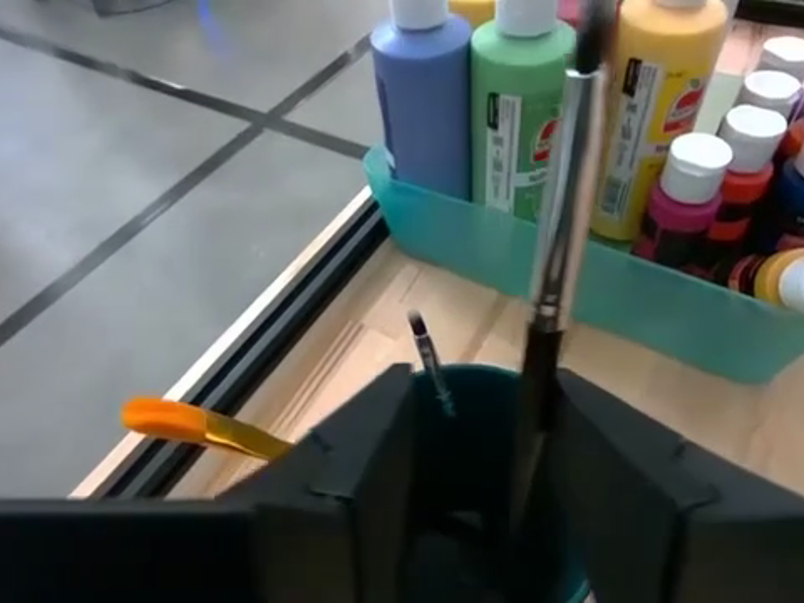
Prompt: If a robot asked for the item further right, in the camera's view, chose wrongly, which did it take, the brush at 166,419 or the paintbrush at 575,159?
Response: The brush

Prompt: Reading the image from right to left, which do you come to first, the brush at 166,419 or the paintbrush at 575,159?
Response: The paintbrush

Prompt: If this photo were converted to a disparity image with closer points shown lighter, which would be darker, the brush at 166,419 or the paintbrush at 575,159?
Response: The brush

